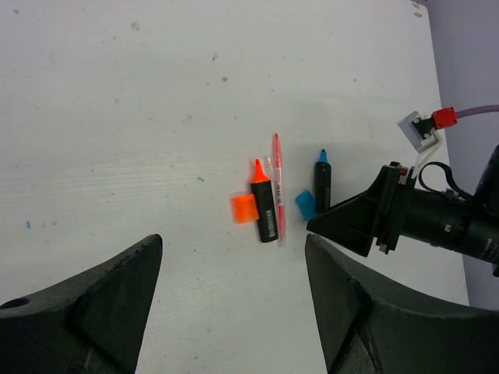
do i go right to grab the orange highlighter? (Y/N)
Y.
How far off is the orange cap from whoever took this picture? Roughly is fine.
Approx. 35 cm.
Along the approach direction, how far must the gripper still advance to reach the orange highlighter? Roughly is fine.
Approx. 14 cm.
